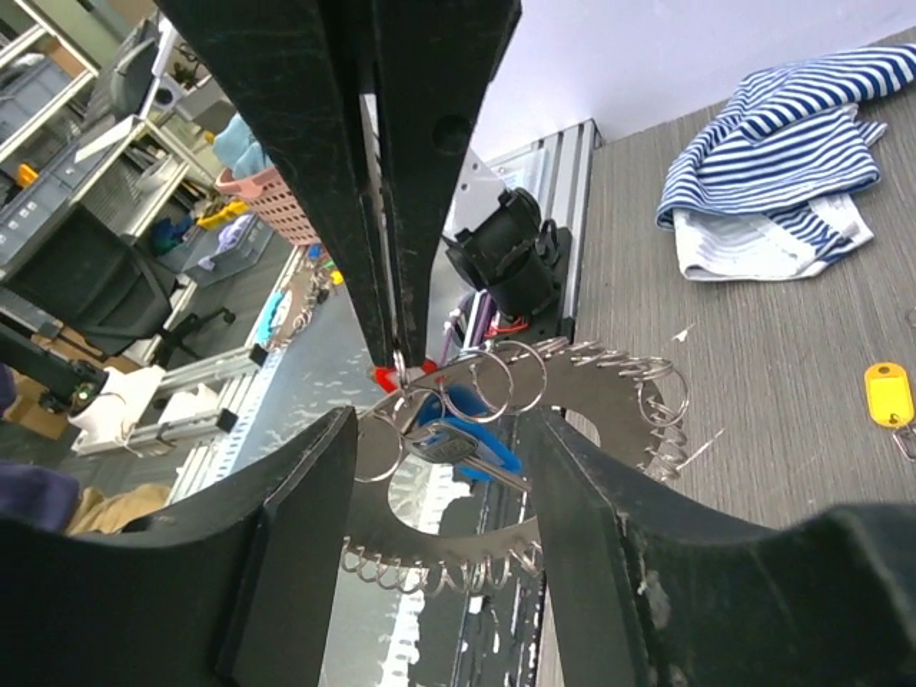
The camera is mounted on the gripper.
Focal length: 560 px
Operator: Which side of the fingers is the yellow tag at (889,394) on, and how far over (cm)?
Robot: Approximately 28.3 centimeters right.
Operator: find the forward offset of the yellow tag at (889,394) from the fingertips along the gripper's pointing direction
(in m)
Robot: 0.125 meters along the approach axis.
